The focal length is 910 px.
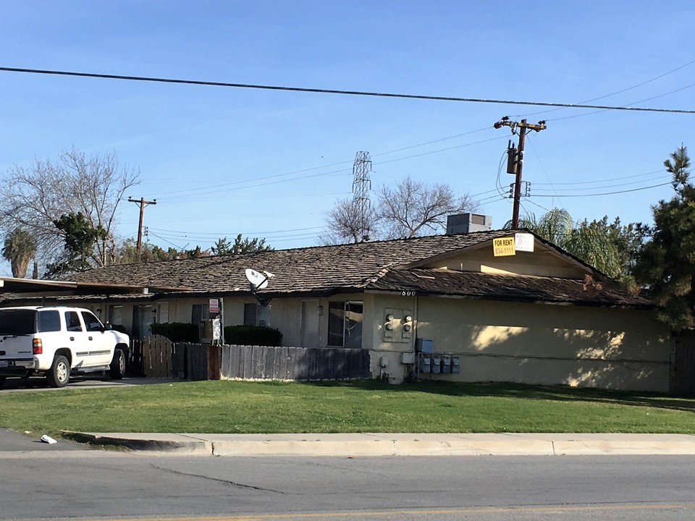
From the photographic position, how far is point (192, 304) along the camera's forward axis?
105ft

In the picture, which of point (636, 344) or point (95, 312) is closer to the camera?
point (636, 344)

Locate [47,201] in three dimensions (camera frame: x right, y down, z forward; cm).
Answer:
(-1838, -361, 5581)

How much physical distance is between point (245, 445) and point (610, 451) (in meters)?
6.05

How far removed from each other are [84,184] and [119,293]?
2543 centimetres

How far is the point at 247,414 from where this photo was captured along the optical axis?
16.0 m

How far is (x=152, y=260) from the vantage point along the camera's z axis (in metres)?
54.5

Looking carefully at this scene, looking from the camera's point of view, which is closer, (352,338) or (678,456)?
(678,456)

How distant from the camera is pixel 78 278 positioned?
4322cm

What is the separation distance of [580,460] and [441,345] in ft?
38.9

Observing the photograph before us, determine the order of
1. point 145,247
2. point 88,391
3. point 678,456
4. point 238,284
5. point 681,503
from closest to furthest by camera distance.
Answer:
point 681,503 < point 678,456 < point 88,391 < point 238,284 < point 145,247

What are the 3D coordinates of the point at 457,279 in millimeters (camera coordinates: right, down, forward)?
(3145, 546, 25953)

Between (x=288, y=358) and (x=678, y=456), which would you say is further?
(x=288, y=358)

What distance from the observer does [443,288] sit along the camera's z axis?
24.7 metres

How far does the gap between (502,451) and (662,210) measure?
35.8 ft

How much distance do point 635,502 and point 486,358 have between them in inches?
644

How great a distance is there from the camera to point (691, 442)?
15.5 meters

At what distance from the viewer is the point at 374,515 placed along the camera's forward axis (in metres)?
8.52

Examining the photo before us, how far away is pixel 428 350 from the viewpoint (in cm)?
2472

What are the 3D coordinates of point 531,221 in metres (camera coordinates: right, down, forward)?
(7.85, -1.69, 38.97)

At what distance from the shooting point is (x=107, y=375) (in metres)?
26.2

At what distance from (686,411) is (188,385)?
11.5 metres

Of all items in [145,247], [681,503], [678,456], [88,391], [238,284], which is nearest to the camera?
[681,503]
